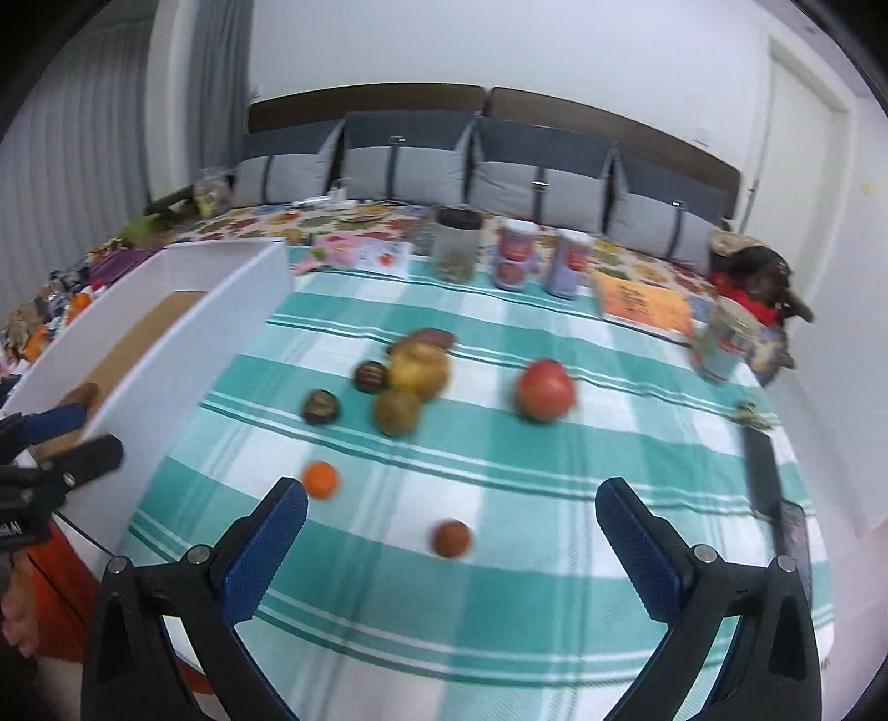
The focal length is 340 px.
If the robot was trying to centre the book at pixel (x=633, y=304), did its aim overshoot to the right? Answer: no
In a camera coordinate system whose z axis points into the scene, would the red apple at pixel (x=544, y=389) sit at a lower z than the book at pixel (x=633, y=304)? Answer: yes
